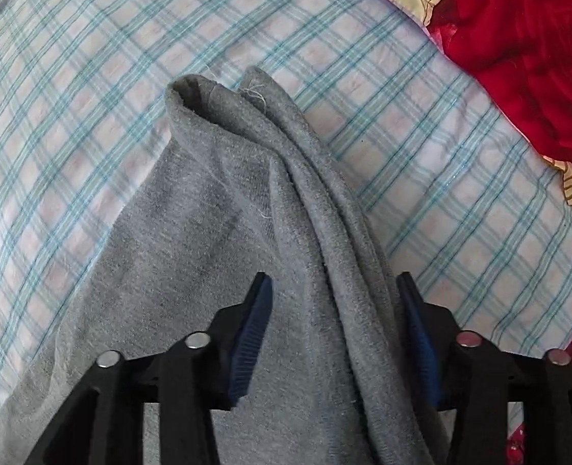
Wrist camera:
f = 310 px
Operator: Distance, the grey pants seen at (x=252, y=255) to the point at (x=109, y=62)?
(a) 25.1 cm
(b) 37.0 cm
(c) 11.6 cm
(d) 17.0 cm
Robot: d
Operator: Distance, the point at (x=416, y=127) to the point at (x=454, y=53)?
(a) 11.5 cm
(b) 19.6 cm
(c) 6.7 cm
Robot: c
Operator: Distance, the point at (x=478, y=33) to the point at (x=514, y=297)?
(a) 29.6 cm
(b) 18.7 cm
(c) 7.5 cm
(d) 11.9 cm
Robot: b
Operator: Distance, the point at (x=261, y=88) to the point at (x=280, y=207)?
(a) 40.0 cm
(b) 12.8 cm
(c) 7.2 cm
(d) 22.6 cm
Robot: c
Operator: What is the distance between the camera and the grey pants seen at (x=252, y=255)?
(a) 3.6 cm
(b) 16.5 cm
(c) 7.8 cm
Robot: b
Operator: Guess how far the point at (x=261, y=88) is from the lens.
(a) 15.7 cm
(b) 7.9 cm
Robot: a
Operator: How far is the point at (x=280, y=207) from where the picture was taken?
(a) 13.2 cm
(b) 29.5 cm
(c) 8.8 cm
(d) 19.7 cm
Robot: a
